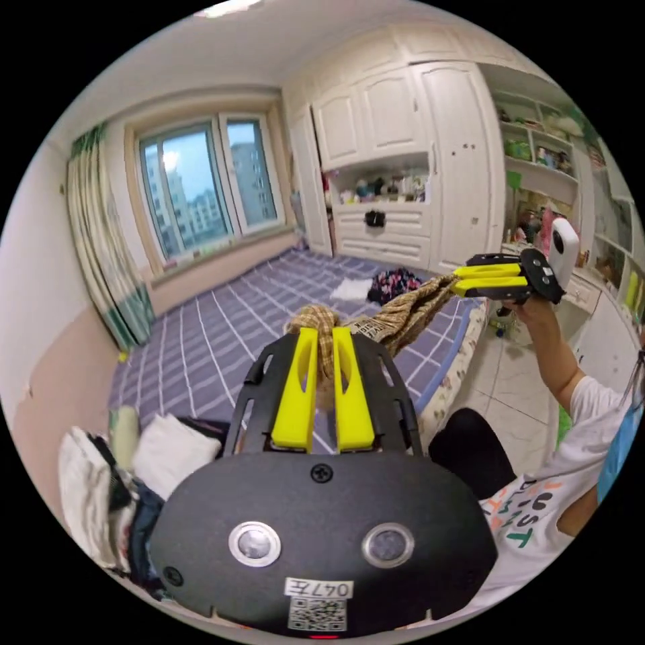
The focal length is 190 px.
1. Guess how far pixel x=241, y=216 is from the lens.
1.756 m
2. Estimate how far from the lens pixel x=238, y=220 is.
1.765 m
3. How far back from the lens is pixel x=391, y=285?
1.158 m
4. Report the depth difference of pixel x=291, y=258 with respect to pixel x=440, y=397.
1.462 m
